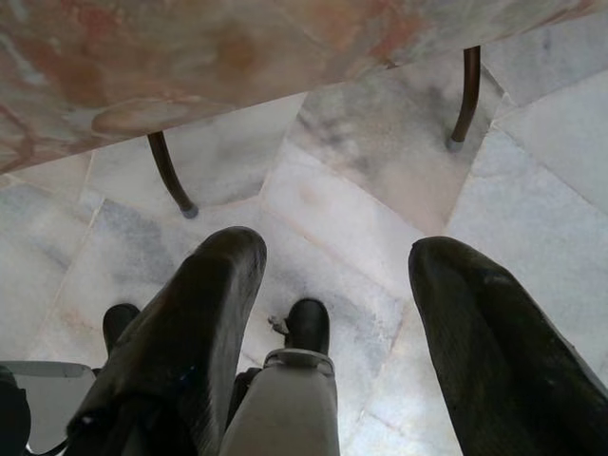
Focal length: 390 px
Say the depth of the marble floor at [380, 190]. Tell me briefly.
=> Relative to the camera, the marble floor at [380, 190] sits at a depth of 652 mm.
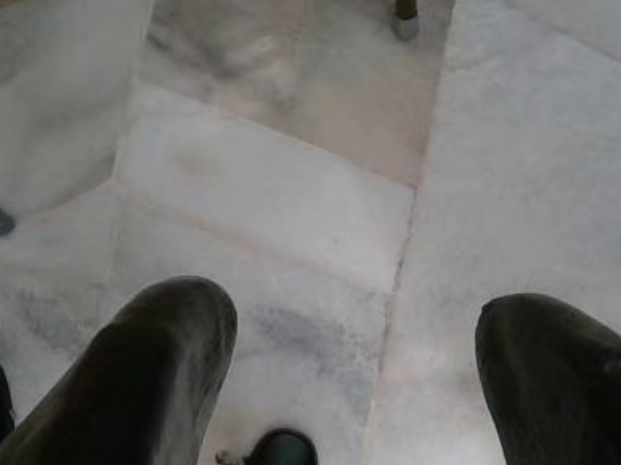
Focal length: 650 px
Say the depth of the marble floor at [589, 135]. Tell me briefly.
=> Relative to the camera, the marble floor at [589, 135] sits at a depth of 679 mm.
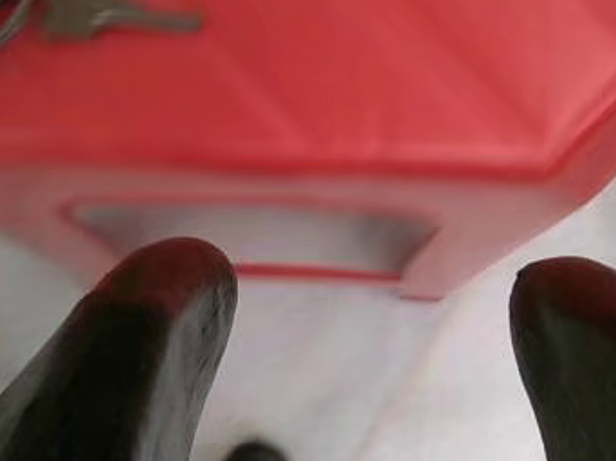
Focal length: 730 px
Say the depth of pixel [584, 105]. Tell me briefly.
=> Relative to the camera, pixel [584, 105] sits at a depth of 212 mm.
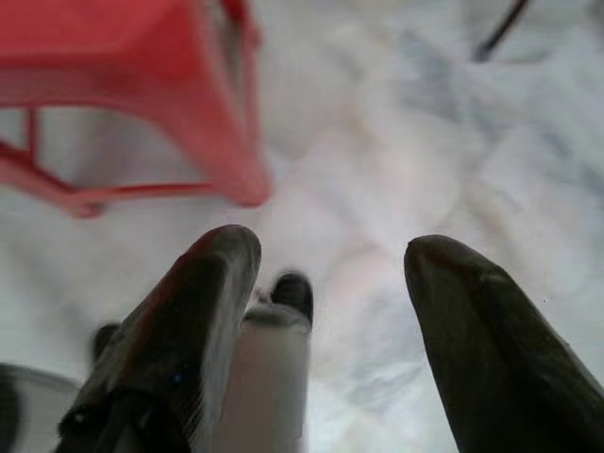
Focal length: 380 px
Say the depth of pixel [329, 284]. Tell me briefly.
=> Relative to the camera, pixel [329, 284] sits at a depth of 625 mm.
